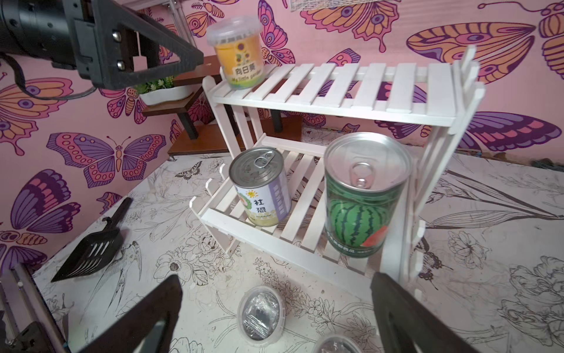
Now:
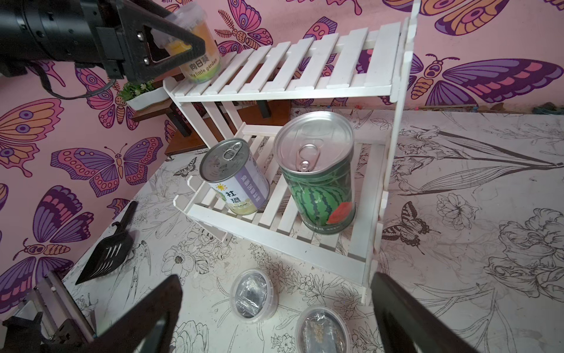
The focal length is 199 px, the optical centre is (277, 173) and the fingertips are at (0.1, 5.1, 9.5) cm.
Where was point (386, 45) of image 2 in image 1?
[441, 81]
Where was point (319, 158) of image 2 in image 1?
[375, 178]
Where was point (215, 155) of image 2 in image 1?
[245, 160]
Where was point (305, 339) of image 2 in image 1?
out of view
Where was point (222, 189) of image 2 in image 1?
[251, 196]
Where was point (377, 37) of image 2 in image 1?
[427, 72]
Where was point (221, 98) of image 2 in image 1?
[265, 105]
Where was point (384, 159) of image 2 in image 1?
[413, 188]
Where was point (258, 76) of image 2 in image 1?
[307, 90]
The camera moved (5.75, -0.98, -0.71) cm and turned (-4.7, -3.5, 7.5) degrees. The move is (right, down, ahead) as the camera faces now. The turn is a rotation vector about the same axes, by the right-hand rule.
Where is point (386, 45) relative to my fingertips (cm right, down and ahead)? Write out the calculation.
Same point in image 1: (441, 81)
Lens distortion: small
Without the rotation = (441, 81) rotated by (4.7, 3.5, -7.5) degrees = (455, 30)
Shift in x = 455 − 386 = 69 px
Pixels from centre = 455 − 277 = 178 px
Depth = (focal length × move right − pixels from centre × move ahead) / shift = (199 × 5.75 − 178 × (-0.71)) / 69 = (1144.25 − (-126.38)) / 69 = 1270.63 / 69 = 18.4 cm
Right of the camera ≈ 10.2 cm
Down from the camera ≈ -11.0 cm
From the fingertips = (right, down, depth) − fingertips = (10.2, -11.0, 18.4) − (0.1, 5.1, 9.5) = (10.1, -16.1, 8.9) cm
Would the fingertips close on that exact spot? no
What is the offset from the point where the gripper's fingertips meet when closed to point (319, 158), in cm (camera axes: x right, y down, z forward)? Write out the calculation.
Same point in image 1: (375, 178)
Lens distortion: small
Without the rotation = (375, 178) rotated by (4.7, 3.5, -7.5) degrees = (390, 147)
Shift in x = 390 − 319 = 71 px
Pixels from centre = 390 − 277 = 113 px
Depth = (focal length × move right − pixels from centre × move ahead) / shift = (199 × 5.75 − 113 × (-0.71)) / 71 = (1144.25 − (-80.23)) / 71 = 1224.48 / 71 = 17.2 cm
Right of the camera = (x − centre x) × depth / focal length = (319 − 277) × 17.2 / 199 = 3.6 cm
Down from the camera = (y − centre y) × depth / focal length = (158 − 173) × 17.2 / 199 = -1.3 cm
From the fingertips = (right, down, depth) − fingertips = (3.6, -1.3, 17.2) − (0.1, 5.1, 9.5) = (3.5, -6.4, 7.7) cm
Would the fingertips close on that exact spot? no
